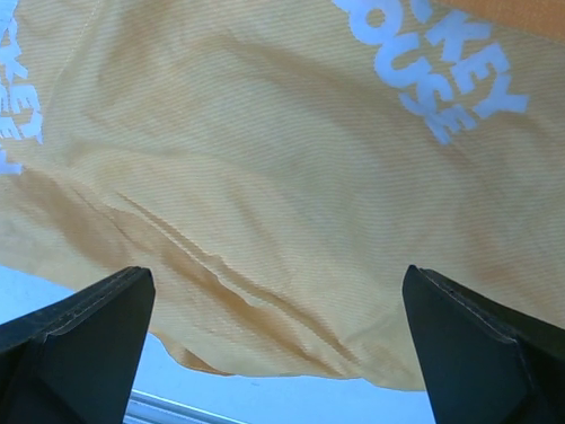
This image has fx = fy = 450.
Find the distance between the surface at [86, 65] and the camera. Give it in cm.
23.1
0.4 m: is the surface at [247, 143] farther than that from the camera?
nope
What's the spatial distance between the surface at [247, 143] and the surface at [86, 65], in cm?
9.4
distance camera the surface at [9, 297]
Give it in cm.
38.8
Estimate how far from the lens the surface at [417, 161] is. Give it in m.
0.216
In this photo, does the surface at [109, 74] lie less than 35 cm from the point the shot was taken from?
yep
